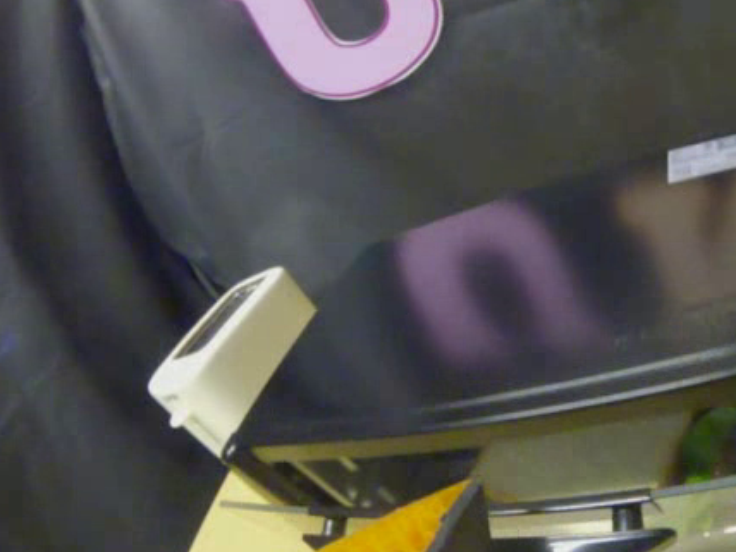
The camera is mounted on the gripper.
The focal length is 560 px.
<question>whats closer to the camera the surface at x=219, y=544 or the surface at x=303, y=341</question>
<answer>the surface at x=303, y=341</answer>
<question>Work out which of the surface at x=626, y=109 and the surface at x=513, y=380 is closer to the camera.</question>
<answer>the surface at x=513, y=380</answer>
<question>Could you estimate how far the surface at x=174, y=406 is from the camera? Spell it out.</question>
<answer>twenty-two inches</answer>
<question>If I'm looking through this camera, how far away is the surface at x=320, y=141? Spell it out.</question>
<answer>thirty-one inches</answer>
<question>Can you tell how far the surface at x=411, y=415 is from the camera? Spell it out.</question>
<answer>eight inches</answer>
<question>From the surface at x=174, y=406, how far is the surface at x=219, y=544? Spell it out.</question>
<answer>seven inches</answer>
